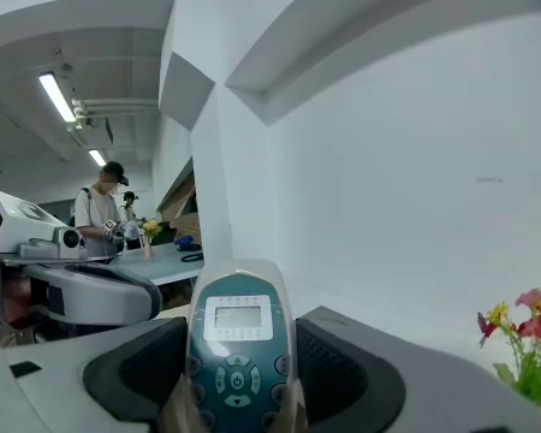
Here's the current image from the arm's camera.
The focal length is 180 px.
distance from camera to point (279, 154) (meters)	0.631
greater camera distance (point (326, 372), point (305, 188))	point (305, 188)
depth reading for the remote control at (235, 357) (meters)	0.069
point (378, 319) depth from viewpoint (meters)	0.385
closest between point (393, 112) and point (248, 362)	point (248, 362)
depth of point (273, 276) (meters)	0.100
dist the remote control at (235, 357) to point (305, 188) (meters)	0.525
